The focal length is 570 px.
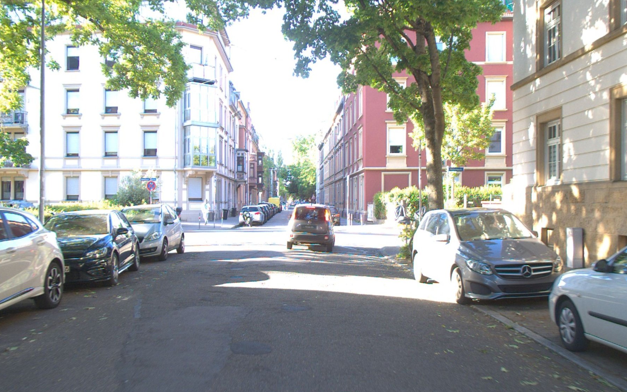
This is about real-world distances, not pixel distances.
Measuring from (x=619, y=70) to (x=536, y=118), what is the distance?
4.19 metres

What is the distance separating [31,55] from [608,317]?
17.7m

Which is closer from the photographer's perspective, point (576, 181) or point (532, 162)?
point (576, 181)

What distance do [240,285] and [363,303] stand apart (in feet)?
8.97

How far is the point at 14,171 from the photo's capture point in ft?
148

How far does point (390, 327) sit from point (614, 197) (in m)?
7.84

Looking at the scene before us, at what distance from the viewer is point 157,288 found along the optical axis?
1028 centimetres

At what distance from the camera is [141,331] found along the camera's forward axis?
22.2 ft

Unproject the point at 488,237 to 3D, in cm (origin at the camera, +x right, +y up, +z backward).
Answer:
(312, -71, -1007)

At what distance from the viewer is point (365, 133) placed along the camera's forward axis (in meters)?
42.6

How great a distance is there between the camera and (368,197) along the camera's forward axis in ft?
140

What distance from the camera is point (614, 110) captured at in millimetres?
12501

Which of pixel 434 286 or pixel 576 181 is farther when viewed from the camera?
pixel 576 181

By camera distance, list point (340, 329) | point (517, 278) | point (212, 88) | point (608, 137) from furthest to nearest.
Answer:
1. point (212, 88)
2. point (608, 137)
3. point (517, 278)
4. point (340, 329)

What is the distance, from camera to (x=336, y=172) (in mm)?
68664

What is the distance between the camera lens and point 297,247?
20452 millimetres

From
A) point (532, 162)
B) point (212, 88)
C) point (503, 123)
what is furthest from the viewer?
point (212, 88)

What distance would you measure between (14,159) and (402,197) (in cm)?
2715

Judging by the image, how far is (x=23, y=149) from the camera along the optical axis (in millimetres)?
40125

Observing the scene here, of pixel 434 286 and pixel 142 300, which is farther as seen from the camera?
pixel 434 286

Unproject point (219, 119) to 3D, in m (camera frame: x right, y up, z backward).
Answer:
(-8.40, 6.48, -50.81)

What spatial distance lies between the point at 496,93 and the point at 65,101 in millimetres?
33546

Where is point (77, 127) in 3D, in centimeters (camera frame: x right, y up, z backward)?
(-1878, 517, -4542)
